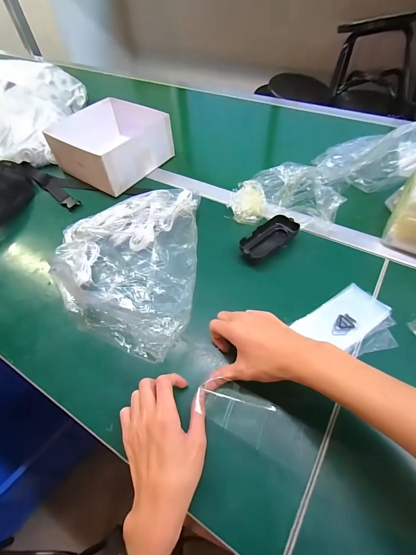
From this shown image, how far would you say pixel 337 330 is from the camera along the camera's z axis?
39.8cm

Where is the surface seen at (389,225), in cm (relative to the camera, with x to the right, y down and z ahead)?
(30.2, -8.5, 47.6)

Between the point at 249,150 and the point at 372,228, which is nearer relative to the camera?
the point at 372,228

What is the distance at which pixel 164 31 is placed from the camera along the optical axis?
184.9 cm

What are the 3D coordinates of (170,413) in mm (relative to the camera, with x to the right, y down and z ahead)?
(-41, 149, 302)

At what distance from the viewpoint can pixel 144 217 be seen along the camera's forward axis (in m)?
0.51

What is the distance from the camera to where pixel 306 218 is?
516 millimetres

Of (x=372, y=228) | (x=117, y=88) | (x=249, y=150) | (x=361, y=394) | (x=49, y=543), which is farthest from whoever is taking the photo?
(x=249, y=150)

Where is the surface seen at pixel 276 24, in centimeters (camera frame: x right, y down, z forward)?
(44.7, -165.3, 189.8)

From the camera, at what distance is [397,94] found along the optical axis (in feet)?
4.16

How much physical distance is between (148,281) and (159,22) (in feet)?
6.92

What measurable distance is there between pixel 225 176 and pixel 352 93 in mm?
1068

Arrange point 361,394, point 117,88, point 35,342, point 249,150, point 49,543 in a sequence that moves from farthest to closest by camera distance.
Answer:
point 249,150 → point 117,88 → point 49,543 → point 35,342 → point 361,394

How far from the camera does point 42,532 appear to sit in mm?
1036

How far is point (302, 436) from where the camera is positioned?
1.046ft

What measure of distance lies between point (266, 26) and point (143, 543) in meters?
2.56

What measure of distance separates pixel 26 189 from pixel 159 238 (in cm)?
38.3

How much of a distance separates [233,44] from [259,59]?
0.698 ft

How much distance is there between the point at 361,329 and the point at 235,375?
0.640 ft

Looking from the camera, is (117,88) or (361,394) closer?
(361,394)

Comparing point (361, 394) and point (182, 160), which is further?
point (182, 160)

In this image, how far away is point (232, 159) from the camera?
2.21 meters

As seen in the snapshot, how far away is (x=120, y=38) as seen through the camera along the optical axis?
175.9 cm
